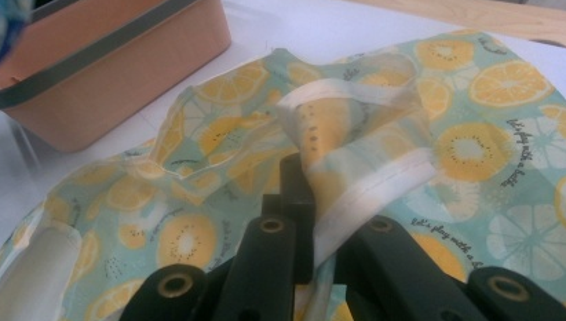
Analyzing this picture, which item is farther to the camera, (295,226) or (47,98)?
(47,98)

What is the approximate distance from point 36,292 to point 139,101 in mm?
201

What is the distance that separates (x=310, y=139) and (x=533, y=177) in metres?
0.121

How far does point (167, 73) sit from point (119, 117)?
0.071 meters

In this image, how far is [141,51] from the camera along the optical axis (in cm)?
30.2

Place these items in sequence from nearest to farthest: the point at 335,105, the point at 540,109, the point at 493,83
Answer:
the point at 335,105
the point at 540,109
the point at 493,83

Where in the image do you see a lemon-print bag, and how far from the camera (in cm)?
[373, 182], 7.8 cm

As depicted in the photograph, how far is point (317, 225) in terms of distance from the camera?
79 millimetres

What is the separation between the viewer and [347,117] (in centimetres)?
10.2

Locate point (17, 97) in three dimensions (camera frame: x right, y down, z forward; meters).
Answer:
(-0.227, -0.054, 0.252)

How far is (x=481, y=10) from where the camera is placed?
0.351 meters

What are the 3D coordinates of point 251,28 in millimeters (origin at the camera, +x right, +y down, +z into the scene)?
(-42, -176, 396)

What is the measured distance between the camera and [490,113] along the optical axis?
0.581 feet

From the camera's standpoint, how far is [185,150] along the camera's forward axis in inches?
8.45

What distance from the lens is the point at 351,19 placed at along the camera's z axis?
1.188 feet

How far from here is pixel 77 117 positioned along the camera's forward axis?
28.9 cm

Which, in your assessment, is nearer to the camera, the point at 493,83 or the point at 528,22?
the point at 493,83
